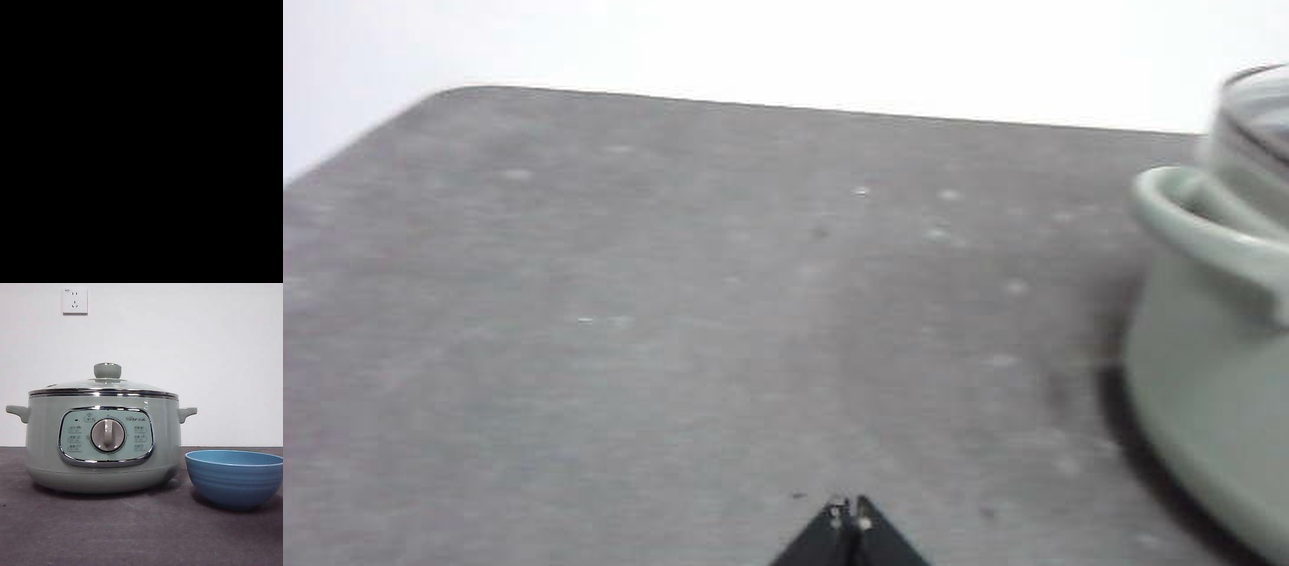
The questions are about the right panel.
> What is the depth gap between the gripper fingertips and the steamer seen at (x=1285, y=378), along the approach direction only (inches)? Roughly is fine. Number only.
5
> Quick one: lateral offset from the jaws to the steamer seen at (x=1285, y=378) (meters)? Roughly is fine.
right: 0.13
